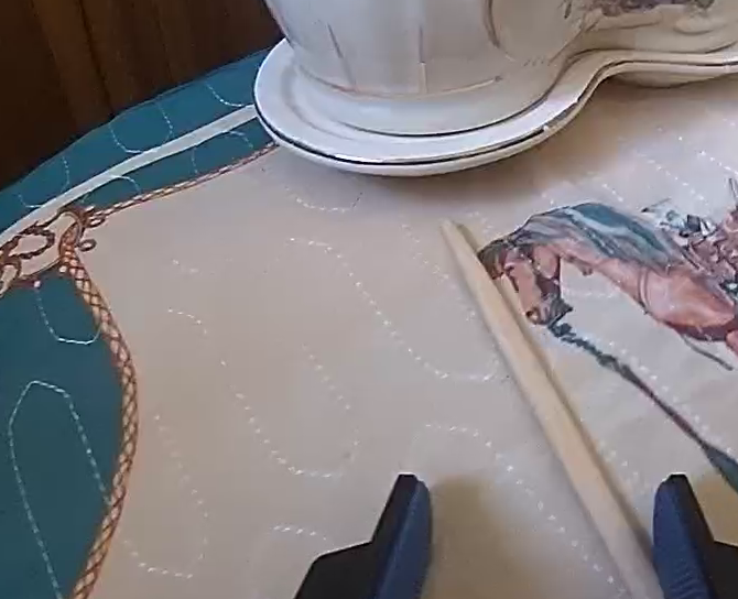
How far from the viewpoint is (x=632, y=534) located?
11.6cm

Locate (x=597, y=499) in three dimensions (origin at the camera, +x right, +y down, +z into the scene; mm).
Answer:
(43, 39, 122)

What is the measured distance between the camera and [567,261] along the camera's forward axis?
164mm

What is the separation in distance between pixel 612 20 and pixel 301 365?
0.428ft

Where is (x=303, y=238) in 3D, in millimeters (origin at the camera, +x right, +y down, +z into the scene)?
(-18, -16, 181)

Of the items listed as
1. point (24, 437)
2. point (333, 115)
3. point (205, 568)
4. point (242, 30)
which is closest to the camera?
point (205, 568)

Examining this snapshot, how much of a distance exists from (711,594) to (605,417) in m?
0.060

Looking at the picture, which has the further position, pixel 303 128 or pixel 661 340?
pixel 303 128

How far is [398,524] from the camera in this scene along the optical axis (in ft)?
0.345

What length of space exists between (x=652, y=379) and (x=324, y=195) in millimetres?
103

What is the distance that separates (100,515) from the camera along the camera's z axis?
5.35 inches

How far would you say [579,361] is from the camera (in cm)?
14.5

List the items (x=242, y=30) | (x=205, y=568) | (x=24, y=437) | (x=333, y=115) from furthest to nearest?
(x=242, y=30) > (x=333, y=115) > (x=24, y=437) > (x=205, y=568)

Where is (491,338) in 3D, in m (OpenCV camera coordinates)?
(0.028, 0.009, 0.152)

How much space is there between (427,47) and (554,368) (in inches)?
3.10

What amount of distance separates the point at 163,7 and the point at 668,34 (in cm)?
33.5

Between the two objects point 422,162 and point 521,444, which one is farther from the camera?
point 422,162

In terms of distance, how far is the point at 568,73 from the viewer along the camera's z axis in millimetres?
182

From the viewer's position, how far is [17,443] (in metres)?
0.149

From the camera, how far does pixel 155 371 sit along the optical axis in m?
0.159

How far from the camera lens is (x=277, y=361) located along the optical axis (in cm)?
15.6

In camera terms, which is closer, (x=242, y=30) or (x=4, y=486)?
(x=4, y=486)

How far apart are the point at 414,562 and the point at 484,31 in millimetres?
113
